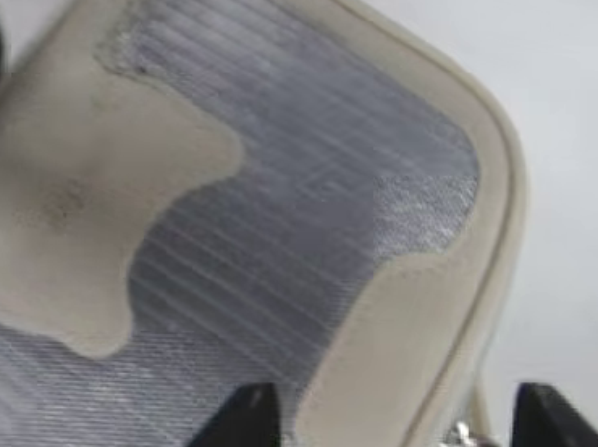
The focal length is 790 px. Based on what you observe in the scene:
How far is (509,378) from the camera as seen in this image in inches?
13.02

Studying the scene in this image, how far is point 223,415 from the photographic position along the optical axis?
105mm

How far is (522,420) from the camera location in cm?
10.5

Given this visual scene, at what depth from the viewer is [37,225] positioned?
0.216 metres

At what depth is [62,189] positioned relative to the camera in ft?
0.719

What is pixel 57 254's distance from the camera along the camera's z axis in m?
0.214

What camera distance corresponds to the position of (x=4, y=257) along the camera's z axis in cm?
21.3

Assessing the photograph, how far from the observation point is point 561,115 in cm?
38.4
